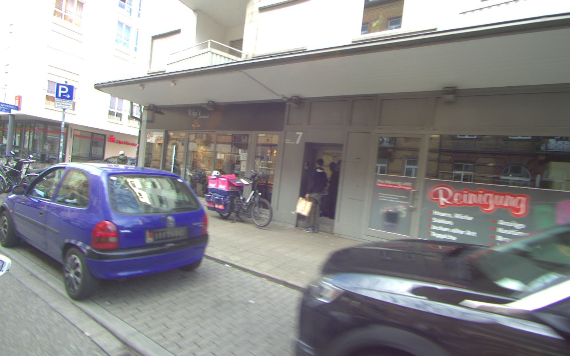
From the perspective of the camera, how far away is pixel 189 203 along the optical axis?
4278mm

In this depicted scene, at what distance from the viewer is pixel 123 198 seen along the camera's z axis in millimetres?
4220

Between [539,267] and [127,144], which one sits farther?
[127,144]

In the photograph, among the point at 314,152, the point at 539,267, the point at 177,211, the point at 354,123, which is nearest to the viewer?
the point at 539,267

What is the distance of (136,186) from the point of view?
4349 mm

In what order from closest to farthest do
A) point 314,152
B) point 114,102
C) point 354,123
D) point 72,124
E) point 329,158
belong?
point 354,123
point 314,152
point 329,158
point 72,124
point 114,102

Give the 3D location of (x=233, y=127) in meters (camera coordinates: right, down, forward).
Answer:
(-1.63, -1.77, 9.12)

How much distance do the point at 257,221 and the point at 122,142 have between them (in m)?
24.1

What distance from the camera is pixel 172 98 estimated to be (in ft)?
32.7

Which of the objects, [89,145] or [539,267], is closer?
[539,267]

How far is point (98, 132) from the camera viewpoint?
81.5 ft

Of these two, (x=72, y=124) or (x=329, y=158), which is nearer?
(x=329, y=158)

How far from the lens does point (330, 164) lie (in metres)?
9.77

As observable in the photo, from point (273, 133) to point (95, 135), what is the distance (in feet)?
86.8

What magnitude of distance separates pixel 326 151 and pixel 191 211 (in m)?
6.34

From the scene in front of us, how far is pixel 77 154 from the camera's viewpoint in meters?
24.0

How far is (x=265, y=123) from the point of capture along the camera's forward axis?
8.49m

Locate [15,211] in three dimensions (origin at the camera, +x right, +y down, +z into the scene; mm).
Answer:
(-3830, 344, 4142)

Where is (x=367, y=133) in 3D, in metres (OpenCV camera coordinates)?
(1.93, -1.19, 6.93)

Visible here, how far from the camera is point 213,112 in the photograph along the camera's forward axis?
9669 millimetres

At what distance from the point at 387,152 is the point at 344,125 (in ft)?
8.44

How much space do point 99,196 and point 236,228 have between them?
423 centimetres

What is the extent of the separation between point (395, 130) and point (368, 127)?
24.6 inches
